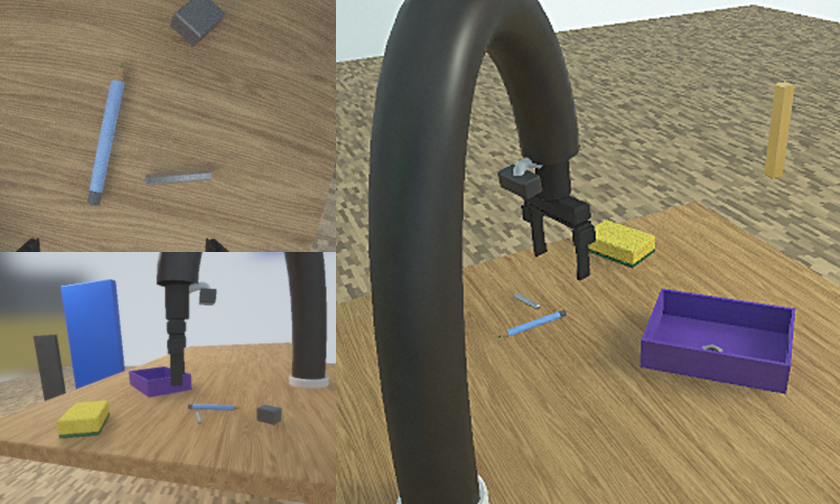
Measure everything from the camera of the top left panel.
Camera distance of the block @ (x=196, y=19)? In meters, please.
0.191
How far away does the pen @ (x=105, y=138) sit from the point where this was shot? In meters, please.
0.189
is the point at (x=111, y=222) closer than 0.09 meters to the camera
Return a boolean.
False
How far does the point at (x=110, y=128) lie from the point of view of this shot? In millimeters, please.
190
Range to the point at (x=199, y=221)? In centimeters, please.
20.5
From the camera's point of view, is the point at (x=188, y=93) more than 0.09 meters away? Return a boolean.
True
